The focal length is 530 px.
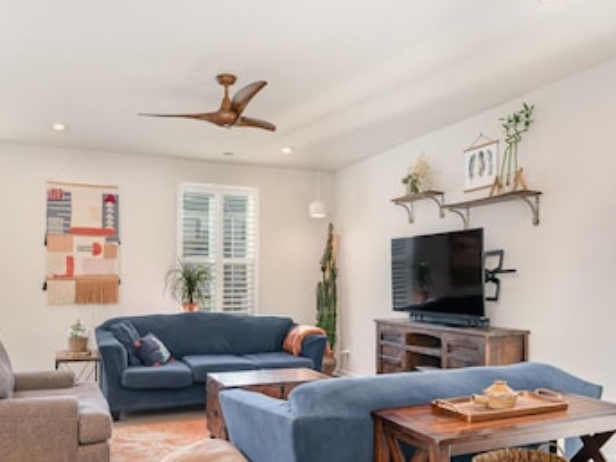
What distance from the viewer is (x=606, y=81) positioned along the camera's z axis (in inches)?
155

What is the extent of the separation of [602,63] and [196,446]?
3708mm

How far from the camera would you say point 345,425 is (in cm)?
197

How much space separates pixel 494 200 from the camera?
4581 millimetres

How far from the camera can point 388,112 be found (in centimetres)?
492

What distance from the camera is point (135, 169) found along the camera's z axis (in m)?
6.31

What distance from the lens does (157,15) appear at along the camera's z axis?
3.08 metres

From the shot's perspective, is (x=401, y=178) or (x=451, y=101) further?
(x=401, y=178)

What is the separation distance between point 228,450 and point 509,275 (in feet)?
10.2

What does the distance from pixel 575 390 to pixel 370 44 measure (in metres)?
2.35

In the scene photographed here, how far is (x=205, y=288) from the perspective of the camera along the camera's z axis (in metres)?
6.53

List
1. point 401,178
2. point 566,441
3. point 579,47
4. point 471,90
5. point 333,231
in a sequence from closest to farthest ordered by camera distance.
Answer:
point 566,441, point 579,47, point 471,90, point 401,178, point 333,231

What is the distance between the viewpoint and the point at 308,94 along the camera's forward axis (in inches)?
175

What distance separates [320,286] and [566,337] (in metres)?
3.46

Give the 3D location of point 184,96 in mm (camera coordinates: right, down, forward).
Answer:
(-1028, -1088, 4382)

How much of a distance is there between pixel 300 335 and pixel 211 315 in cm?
105

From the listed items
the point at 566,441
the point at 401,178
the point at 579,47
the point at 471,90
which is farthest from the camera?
the point at 401,178

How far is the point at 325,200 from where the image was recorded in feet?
24.3

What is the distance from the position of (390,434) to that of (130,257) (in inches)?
193

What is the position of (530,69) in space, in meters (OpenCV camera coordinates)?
(1.58, -1.14, 4.00)

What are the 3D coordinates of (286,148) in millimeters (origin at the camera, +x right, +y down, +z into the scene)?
(-263, -920, 6128)

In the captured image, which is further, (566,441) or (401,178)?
(401,178)

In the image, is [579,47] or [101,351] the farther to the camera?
[101,351]
